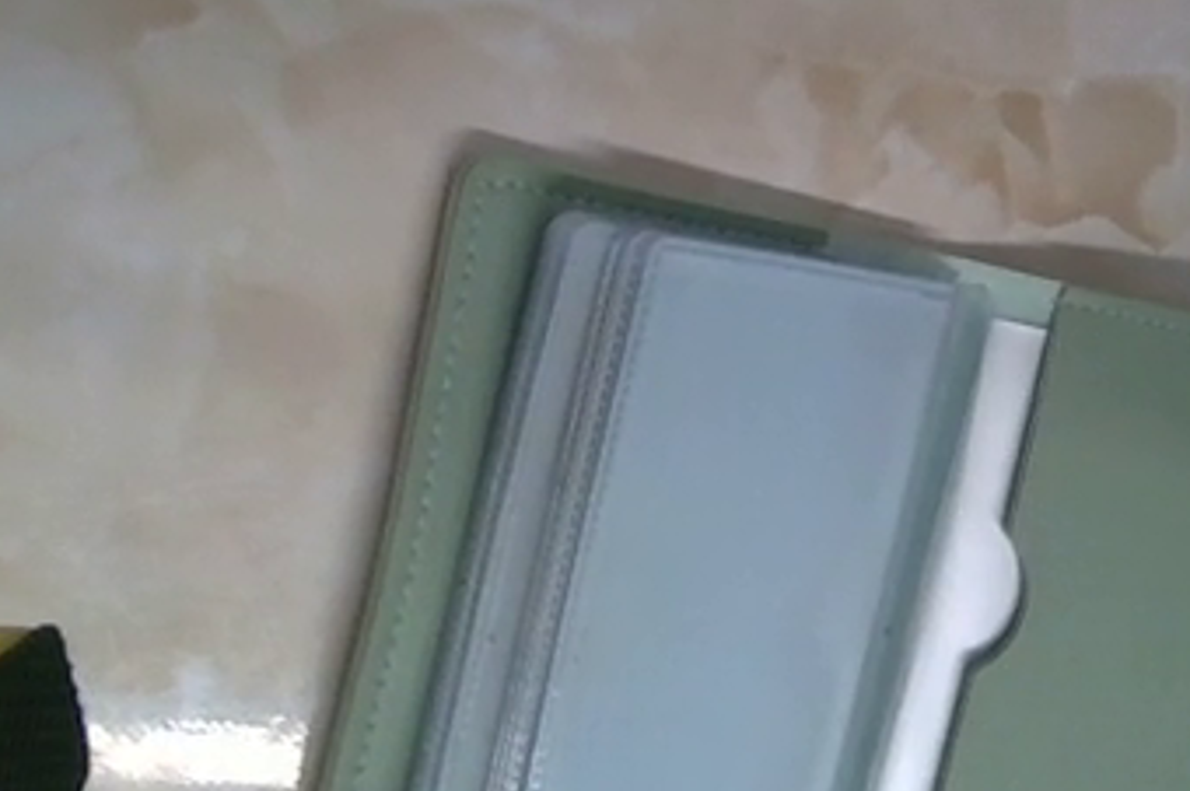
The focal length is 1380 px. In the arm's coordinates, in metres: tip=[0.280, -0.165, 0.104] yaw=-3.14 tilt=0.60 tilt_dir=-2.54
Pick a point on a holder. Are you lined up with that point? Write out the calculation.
Holder: pixel (1121, 631)
Spot straight below the gripper: (312, 391)
Offset right in the picture ≈ 0.137 m
Offset up in the picture ≈ -0.058 m
Picture right, in the arm's axes = (cos(yaw), sin(yaw)) = (cos(-3.14), sin(-3.14)) = (-1.000, -0.002)
Picture up, in the arm's axes = (-sin(yaw), cos(yaw)) = (0.002, -1.000)
Move = offset right × picture right + offset up × picture up = 0.137 × (-1.000, -0.002) + (-0.058) × (0.002, -1.000) = (-0.137, 0.058) m
Target = tip + move = (0.280, -0.165) + (-0.137, 0.058) = (0.143, -0.107) m
Length of the move = √((-0.137)² + 0.058²) = 0.149 m
Lined up (within 0.02 m)? 0.149 ≥ 0.02, so no
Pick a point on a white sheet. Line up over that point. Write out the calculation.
White sheet: pixel (992, 544)
Spot straight below the gripper: (312, 391)
Offset right in the picture ≈ 0.105 m
Offset up in the picture ≈ -0.036 m
Picture right, in the arm's axes = (cos(yaw), sin(yaw)) = (cos(-3.14), sin(-3.14)) = (-1.000, -0.002)
Picture up, in the arm's axes = (-sin(yaw), cos(yaw)) = (0.002, -1.000)
Move = offset right × picture right + offset up × picture up = 0.105 × (-1.000, -0.002) + (-0.036) × (0.002, -1.000) = (-0.105, 0.036) m
Target = tip + move = (0.280, -0.165) + (-0.105, 0.036) = (0.175, -0.129) m
Length of the move = √((-0.105)² + 0.036²) = 0.111 m
Lined up to begin with (within 0.02 m)? 0.111 ≥ 0.02, so no
